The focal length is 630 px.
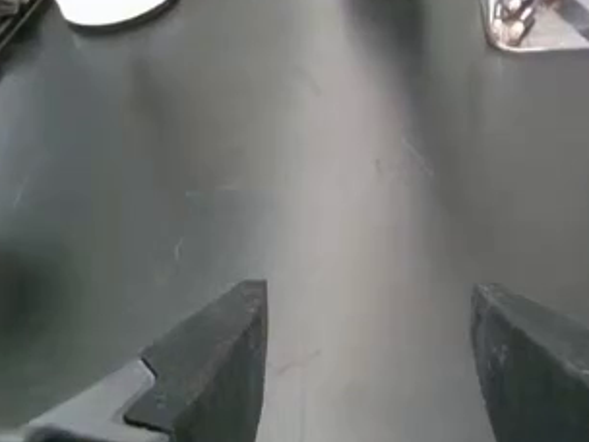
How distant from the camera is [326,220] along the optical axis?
0.437m

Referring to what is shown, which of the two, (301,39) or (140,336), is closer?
(140,336)

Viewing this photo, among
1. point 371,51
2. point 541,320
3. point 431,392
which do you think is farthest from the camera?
point 371,51

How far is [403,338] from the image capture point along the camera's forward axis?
362 millimetres

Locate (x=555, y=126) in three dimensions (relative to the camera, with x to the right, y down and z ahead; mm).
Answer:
(201, -73, 475)

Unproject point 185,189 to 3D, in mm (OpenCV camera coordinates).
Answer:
(-84, -25, 485)

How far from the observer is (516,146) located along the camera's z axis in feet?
1.525

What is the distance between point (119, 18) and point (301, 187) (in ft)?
1.176

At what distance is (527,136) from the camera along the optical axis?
1.544 feet

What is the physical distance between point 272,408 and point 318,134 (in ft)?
0.788

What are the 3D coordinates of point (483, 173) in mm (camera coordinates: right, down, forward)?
(137, -34, 449)

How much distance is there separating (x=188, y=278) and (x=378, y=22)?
35.2 centimetres

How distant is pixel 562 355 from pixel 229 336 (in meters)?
0.042

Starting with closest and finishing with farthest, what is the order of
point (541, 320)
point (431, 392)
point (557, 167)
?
1. point (541, 320)
2. point (431, 392)
3. point (557, 167)

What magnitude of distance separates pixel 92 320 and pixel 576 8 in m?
0.457

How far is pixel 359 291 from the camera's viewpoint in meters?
0.391

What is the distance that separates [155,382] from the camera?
0.230 ft

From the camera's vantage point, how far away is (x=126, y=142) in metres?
0.545

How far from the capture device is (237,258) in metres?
0.424

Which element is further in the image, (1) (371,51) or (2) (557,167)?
(1) (371,51)

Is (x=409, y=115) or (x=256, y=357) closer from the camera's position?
(x=256, y=357)

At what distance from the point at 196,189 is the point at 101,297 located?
111 millimetres

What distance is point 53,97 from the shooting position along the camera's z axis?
618 mm
